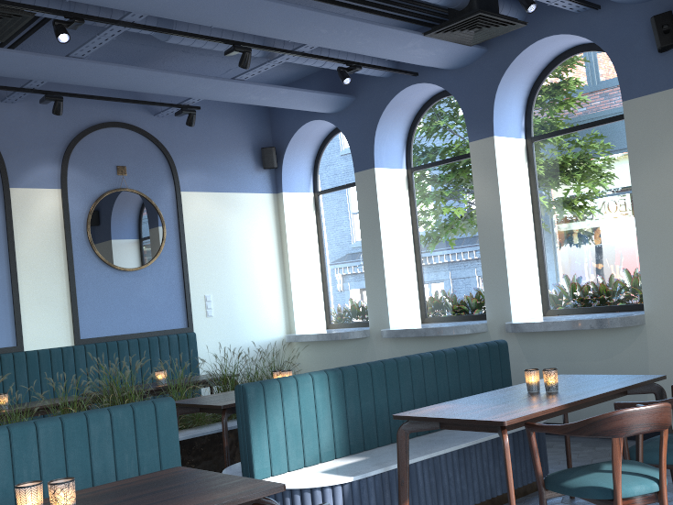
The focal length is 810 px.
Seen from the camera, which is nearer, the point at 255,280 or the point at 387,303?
the point at 387,303

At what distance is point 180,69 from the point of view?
8669 mm

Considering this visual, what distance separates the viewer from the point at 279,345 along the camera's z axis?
959 cm

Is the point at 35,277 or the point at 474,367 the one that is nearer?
the point at 474,367

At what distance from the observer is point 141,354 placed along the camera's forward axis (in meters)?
8.39

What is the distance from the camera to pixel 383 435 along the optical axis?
4776 millimetres

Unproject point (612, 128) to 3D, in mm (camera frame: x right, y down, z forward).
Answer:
(2388, -1072, 6936)

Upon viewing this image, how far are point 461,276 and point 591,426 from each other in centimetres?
509

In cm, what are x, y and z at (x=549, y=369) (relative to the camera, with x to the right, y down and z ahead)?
(110, 61, 412)

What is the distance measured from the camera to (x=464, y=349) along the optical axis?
5332mm

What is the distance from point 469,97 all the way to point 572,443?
323 centimetres

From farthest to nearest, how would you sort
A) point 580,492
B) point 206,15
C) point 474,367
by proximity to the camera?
1. point 206,15
2. point 474,367
3. point 580,492

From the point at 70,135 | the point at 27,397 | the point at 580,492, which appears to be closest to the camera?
the point at 580,492

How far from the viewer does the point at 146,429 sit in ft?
12.6

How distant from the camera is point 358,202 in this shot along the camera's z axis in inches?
343

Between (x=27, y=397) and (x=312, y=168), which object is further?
(x=312, y=168)

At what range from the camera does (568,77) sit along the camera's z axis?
7.26 metres

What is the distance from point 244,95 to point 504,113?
8.17 ft

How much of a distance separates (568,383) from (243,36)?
13.7 feet

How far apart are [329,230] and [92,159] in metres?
2.87

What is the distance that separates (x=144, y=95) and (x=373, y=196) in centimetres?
266

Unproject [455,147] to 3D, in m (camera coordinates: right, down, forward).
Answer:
(1.22, -1.08, 8.30)

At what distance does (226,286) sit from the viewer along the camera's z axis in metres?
9.22
